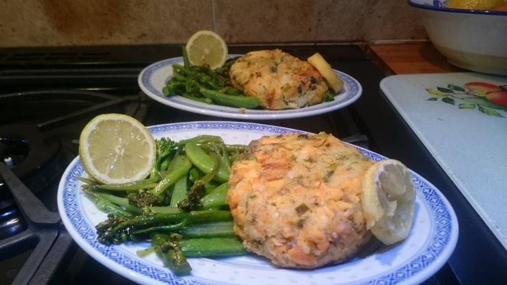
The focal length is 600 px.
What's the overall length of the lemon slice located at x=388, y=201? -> approx. 5.7 cm
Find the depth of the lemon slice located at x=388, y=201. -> approx. 40.9 cm
